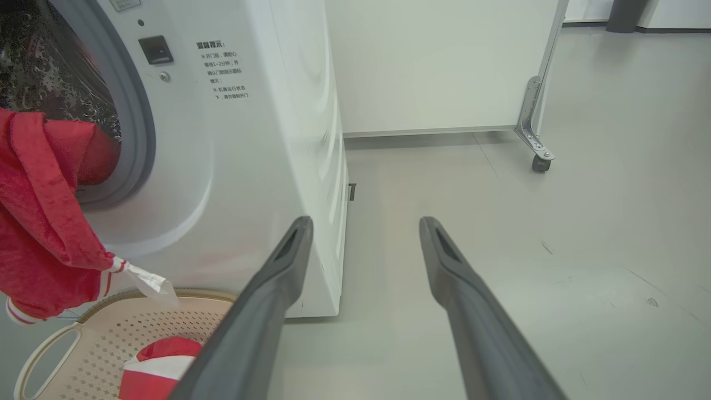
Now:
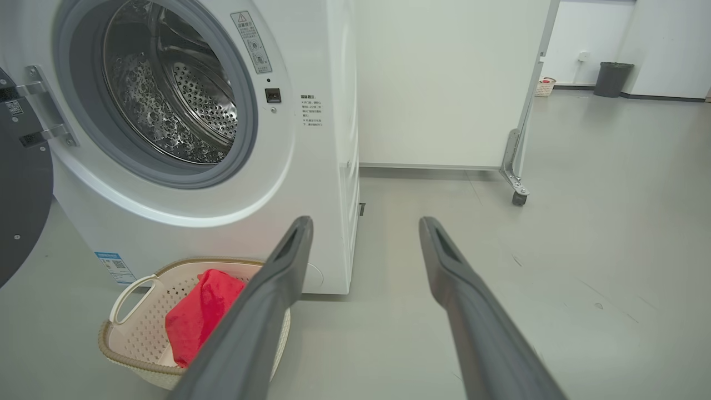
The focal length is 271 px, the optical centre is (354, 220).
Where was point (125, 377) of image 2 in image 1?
out of view
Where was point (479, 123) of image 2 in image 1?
[490, 71]
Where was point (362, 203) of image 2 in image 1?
[352, 184]
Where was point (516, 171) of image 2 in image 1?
[535, 129]
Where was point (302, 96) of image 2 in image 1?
[200, 46]
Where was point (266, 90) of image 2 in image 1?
[142, 41]
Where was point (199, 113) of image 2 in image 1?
hidden
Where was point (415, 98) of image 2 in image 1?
[408, 45]
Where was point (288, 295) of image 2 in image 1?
on the gripper
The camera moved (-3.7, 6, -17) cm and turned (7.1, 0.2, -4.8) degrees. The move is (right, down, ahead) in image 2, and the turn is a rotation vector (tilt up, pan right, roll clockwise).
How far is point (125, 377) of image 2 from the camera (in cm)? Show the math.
Match in image 1: out of view, so can't triangulate
Depth by eye ≈ 52.5 cm
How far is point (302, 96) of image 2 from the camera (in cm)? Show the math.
Match in image 1: (200, 46)
Lens distortion: small
With the camera's turn undone = (200, 46) rotated by (-7.1, -0.2, 4.8) degrees = (222, 79)
Disparity in x = 222 - 302 = -80 px
Pixels from centre = 222 - 354 = -132 px
Depth = (focal length · move right - pixels from centre · move ahead) / disparity = (271 · (-3.7) - (-132) · (-17)) / (-80) = (-1002.7 - 2244) / (-80) = -3246.7 / (-80) = 40.6 cm
